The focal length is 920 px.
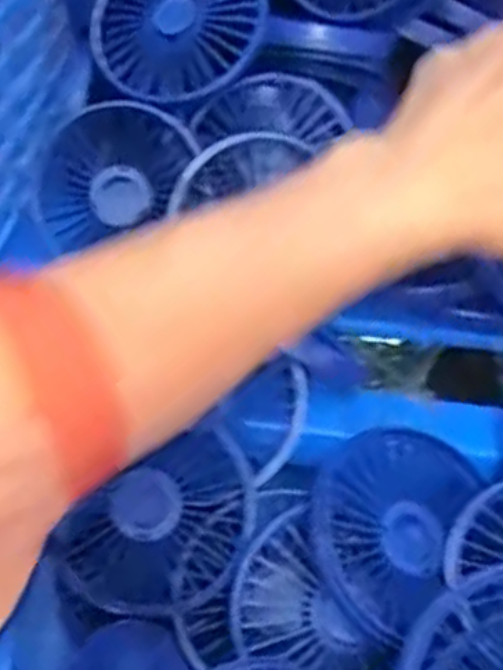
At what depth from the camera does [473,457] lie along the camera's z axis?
1.285ft

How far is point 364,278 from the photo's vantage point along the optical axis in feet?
1.007

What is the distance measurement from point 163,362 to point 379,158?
0.101 m

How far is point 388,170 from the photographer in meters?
0.310

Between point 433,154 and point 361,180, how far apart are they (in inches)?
1.10

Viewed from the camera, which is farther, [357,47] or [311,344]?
[357,47]

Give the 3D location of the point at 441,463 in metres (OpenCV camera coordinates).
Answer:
(0.076, 0.052, 0.370)

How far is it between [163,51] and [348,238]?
21.4 centimetres

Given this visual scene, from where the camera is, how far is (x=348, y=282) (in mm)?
305

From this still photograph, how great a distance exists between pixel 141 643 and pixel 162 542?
4.1 centimetres

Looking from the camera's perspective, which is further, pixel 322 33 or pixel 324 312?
pixel 322 33

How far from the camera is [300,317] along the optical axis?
0.997 feet

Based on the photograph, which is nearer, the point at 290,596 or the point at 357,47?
the point at 290,596

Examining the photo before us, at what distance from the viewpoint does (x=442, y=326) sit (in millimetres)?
462

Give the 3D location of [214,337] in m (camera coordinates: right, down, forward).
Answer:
(-0.012, 0.001, 0.289)

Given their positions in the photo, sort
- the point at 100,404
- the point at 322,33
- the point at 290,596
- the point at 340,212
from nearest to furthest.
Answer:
1. the point at 100,404
2. the point at 340,212
3. the point at 290,596
4. the point at 322,33

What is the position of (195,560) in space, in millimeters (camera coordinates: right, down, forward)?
(-23, 92, 370)

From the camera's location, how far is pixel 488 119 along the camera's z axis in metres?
0.322

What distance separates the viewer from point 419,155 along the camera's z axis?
0.315 m

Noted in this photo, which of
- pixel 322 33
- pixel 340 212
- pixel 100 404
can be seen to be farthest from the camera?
pixel 322 33

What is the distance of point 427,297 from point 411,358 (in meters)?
0.031

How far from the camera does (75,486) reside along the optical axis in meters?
0.284

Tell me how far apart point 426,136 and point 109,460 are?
15.1 cm
